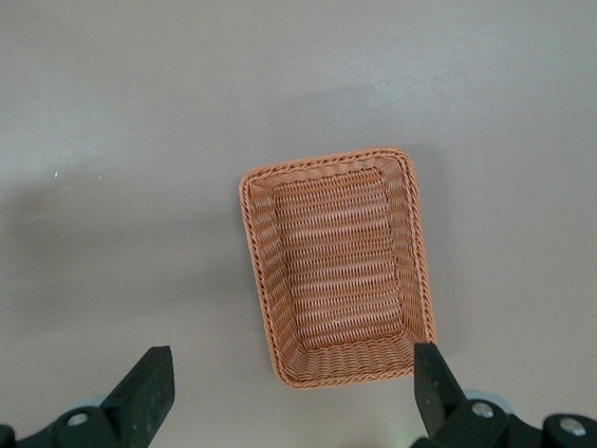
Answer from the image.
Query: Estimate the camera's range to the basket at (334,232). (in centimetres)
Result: approximately 63.4 centimetres
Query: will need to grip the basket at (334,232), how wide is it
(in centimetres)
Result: approximately 24.4 centimetres
